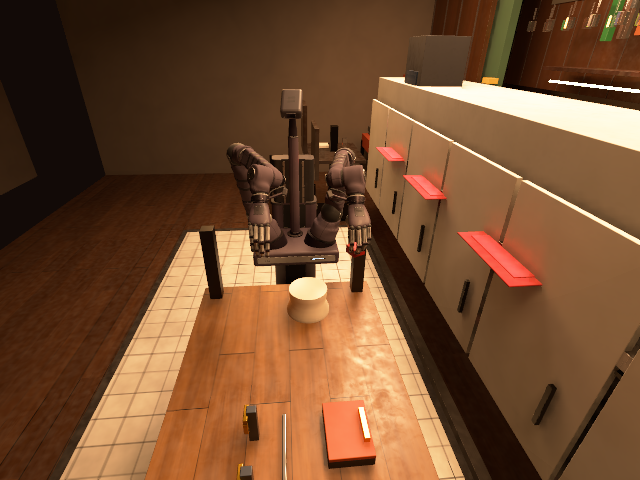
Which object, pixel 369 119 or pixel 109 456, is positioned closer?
pixel 109 456

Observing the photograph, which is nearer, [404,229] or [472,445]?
[472,445]

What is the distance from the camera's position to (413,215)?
227.0 cm

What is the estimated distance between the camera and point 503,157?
55.25 inches

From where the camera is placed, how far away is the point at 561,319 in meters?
1.06

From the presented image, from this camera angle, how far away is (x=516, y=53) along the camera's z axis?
3.95 meters

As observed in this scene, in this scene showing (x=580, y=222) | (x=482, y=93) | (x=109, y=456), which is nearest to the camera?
(x=580, y=222)

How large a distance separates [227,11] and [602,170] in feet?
16.52

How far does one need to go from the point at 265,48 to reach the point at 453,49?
3.37 metres

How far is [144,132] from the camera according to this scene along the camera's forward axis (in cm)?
523.3

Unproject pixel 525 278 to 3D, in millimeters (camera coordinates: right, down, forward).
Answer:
(683, 128, 1161)

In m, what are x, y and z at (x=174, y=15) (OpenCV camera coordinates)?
(-1.908, -2.944, 4.584)

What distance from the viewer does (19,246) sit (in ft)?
11.47

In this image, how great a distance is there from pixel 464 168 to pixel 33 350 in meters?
2.85

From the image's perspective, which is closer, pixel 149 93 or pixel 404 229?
pixel 404 229

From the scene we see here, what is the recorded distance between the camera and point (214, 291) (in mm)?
1449

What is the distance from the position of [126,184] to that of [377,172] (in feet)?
12.84

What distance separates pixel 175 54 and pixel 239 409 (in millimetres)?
5150

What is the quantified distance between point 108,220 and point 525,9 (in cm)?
519.6

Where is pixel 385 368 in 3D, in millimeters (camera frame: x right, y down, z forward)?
(217, 426, 1160)

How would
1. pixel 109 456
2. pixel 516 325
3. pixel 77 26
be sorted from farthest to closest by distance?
pixel 77 26
pixel 109 456
pixel 516 325

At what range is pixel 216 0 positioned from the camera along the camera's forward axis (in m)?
4.55

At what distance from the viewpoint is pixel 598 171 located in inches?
38.55
